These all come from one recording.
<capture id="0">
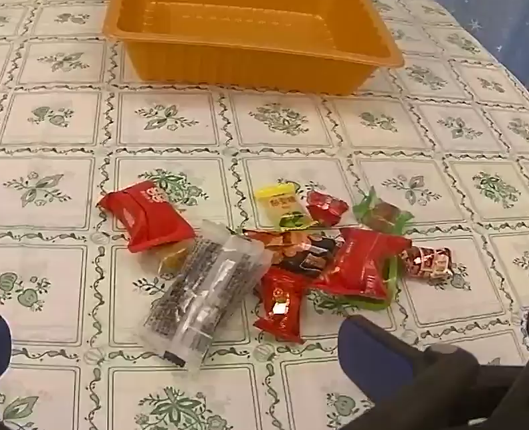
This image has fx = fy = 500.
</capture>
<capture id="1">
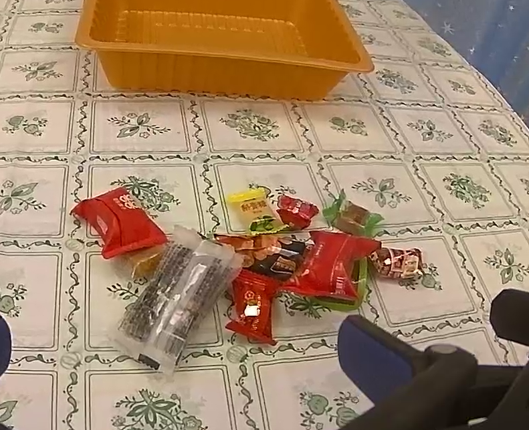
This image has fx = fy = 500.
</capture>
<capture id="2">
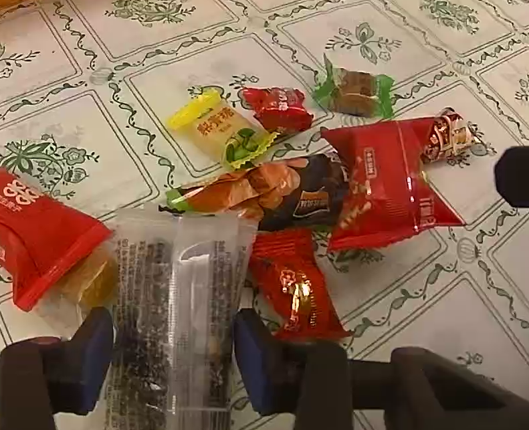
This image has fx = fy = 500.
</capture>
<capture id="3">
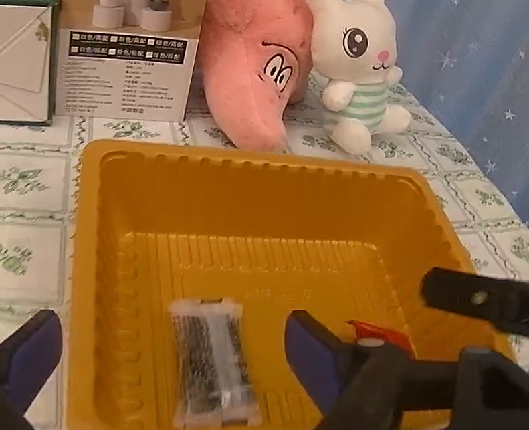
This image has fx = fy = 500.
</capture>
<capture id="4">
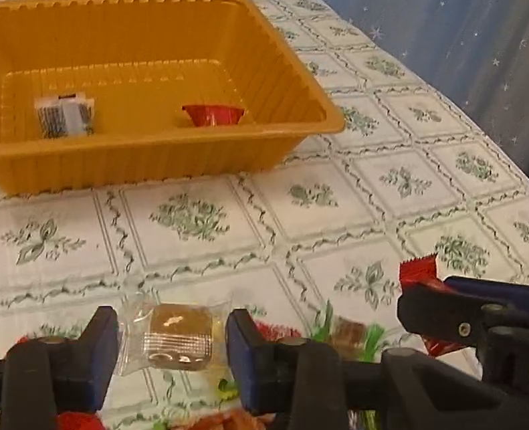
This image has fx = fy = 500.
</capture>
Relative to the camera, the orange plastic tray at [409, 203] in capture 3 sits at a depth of 39 cm.
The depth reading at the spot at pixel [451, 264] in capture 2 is 21 cm.
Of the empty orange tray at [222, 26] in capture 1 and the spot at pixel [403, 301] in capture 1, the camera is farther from the empty orange tray at [222, 26] in capture 1.
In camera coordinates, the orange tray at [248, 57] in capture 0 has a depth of 41 cm.
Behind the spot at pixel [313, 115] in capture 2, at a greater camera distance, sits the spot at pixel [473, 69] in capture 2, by 5 cm.
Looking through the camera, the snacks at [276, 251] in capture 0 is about 32 cm away.
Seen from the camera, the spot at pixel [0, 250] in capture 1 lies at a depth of 30 cm.
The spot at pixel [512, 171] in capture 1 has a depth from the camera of 49 cm.
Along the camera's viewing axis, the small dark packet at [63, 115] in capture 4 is 34 cm out.
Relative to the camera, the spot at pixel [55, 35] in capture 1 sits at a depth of 48 cm.
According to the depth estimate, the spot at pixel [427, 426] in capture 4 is 7 cm from the camera.
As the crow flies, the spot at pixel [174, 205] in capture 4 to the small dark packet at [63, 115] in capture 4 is 11 cm.
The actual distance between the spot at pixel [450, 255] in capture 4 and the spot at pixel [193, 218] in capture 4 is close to 20 cm.
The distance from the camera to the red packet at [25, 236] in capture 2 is 16 cm.
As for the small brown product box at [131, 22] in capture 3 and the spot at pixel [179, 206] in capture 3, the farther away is the small brown product box at [131, 22] in capture 3.
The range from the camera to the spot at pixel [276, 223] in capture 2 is 19 cm.
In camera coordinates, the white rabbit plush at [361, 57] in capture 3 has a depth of 47 cm.
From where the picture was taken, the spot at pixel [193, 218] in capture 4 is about 33 cm away.
